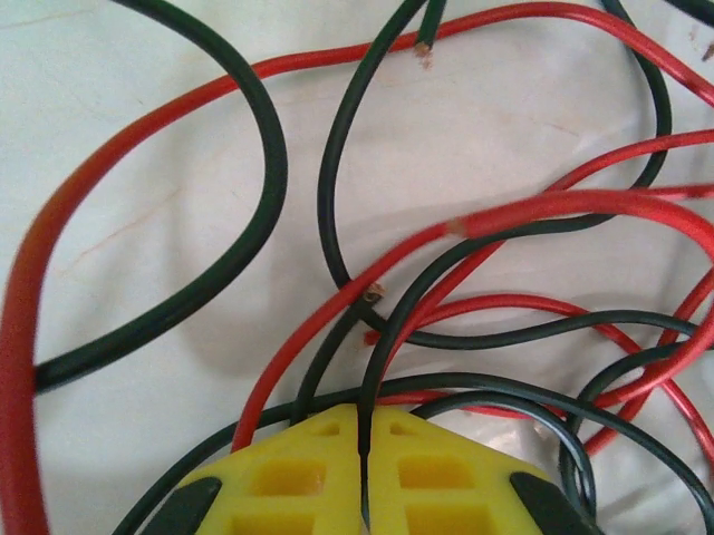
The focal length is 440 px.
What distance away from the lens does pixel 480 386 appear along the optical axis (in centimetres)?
9.6

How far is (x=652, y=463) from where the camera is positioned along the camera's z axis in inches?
4.35

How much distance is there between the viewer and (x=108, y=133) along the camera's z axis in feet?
0.294

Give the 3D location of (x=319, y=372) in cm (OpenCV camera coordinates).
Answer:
(-0.8, 2.2, 9.1)

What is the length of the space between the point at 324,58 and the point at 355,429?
3.03 inches

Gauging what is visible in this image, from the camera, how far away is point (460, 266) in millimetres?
99

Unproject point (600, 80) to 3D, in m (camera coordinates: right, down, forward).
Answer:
(0.062, -0.048, 0.112)

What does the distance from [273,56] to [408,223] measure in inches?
1.88

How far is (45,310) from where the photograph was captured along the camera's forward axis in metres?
0.086

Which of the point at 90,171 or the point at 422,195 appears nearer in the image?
the point at 90,171

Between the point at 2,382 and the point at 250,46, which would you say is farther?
the point at 250,46

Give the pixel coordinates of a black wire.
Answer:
[374, 368]

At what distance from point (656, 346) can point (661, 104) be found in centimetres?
6.1

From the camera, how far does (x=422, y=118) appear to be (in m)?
0.102

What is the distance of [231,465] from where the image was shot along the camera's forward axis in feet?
0.220

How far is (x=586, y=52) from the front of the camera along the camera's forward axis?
11.1cm

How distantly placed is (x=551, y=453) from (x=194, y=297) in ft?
0.297

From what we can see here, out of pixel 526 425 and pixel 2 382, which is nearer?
pixel 2 382
